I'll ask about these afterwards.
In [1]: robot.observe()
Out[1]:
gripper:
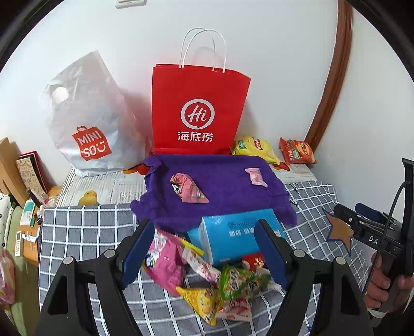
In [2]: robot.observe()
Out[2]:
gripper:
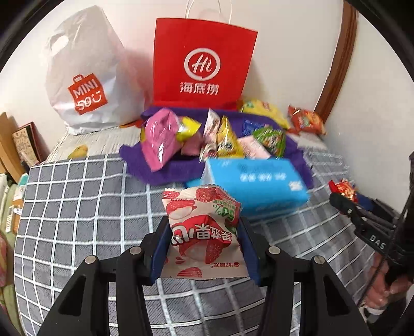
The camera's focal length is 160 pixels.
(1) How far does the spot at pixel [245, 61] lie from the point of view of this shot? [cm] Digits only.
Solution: 29.3
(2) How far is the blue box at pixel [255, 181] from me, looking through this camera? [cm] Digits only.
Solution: 20.9
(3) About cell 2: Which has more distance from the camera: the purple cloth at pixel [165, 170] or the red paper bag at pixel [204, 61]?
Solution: red paper bag
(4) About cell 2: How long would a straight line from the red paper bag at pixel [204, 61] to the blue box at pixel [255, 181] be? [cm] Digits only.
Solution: 29.5
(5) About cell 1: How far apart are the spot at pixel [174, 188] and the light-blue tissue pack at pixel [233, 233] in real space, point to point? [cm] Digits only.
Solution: 17.6
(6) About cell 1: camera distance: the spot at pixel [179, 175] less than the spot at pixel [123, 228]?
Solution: No
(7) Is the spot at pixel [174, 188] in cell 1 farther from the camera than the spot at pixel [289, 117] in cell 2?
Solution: No
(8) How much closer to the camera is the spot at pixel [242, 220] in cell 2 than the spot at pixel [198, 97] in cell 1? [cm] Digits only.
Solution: 23.2
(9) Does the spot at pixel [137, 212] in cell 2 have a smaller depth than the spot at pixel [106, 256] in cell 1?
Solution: No
